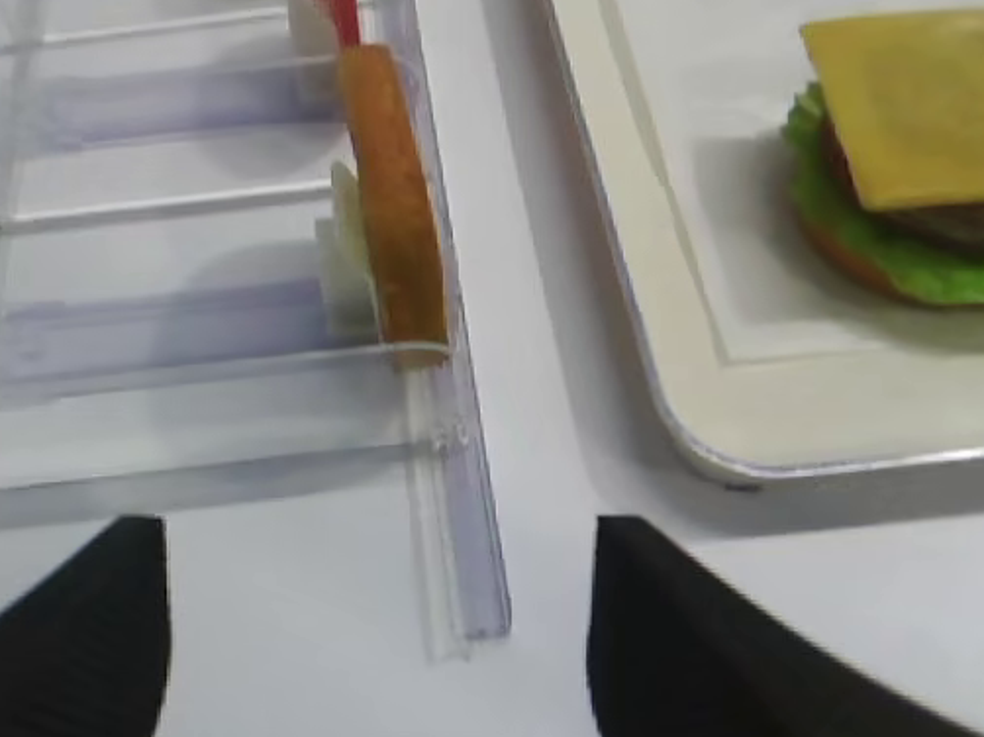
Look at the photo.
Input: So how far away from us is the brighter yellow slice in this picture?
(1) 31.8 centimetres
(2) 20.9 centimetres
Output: (1) 31.8 centimetres
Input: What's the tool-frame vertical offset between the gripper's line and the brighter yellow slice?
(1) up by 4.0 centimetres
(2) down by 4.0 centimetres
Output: (1) up by 4.0 centimetres
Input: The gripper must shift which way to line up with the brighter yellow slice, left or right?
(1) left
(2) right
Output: (2) right
